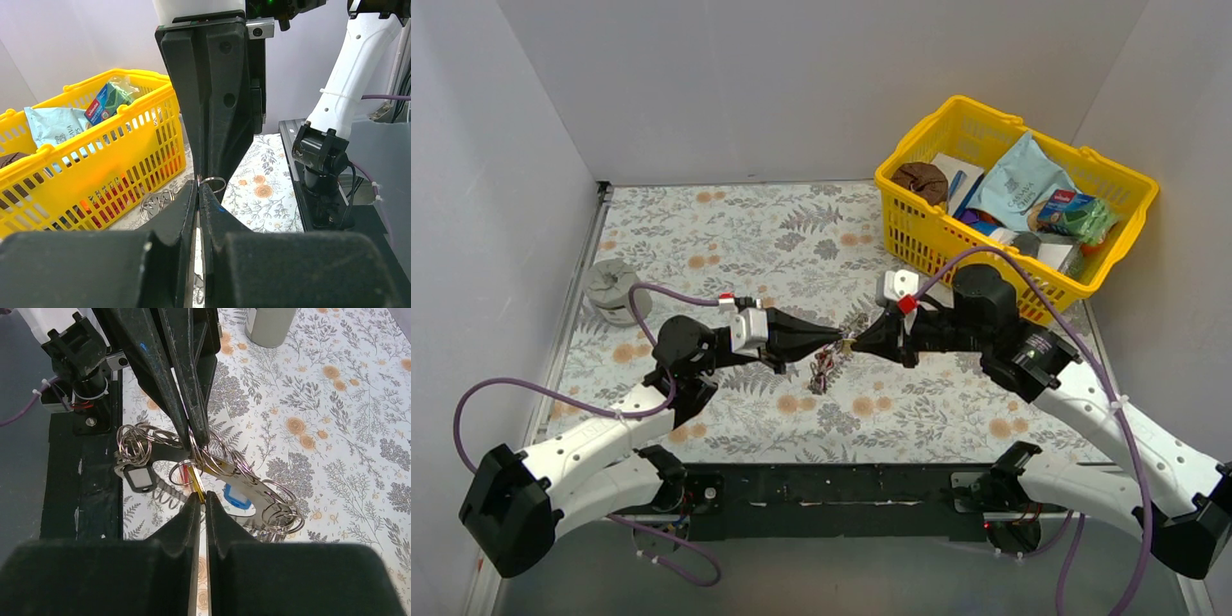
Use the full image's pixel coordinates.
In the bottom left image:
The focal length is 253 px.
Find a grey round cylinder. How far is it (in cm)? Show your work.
Location: (270, 325)
Edges: (244, 328), (289, 328)
Span in pixels = 289 − 244 = 45 px
Real span ≈ 9.8 cm
Distance from the camera = focal length × real span / span in pixels = 253 × 9.8 / 45 = 55.1 cm
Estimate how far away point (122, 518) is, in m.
0.406
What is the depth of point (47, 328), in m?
0.345
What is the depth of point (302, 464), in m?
0.464
